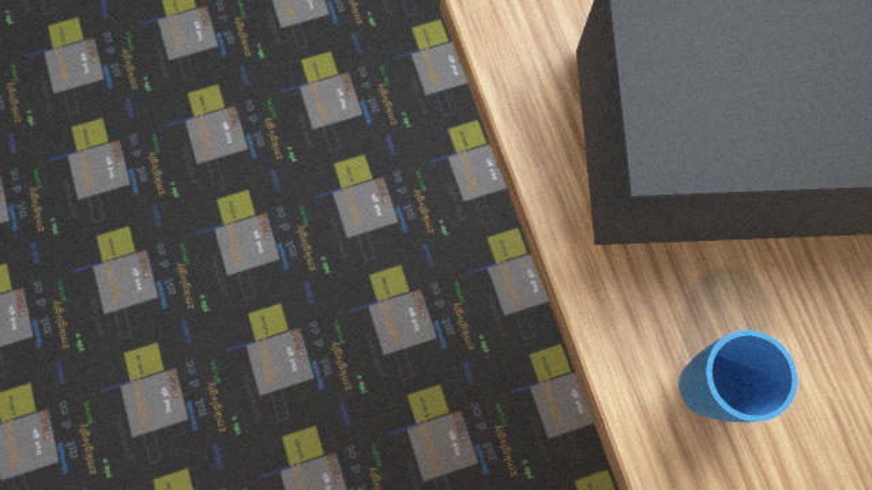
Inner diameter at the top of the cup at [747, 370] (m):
0.040
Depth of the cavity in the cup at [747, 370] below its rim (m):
0.063
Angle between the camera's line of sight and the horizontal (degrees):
75
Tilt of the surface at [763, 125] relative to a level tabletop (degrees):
0
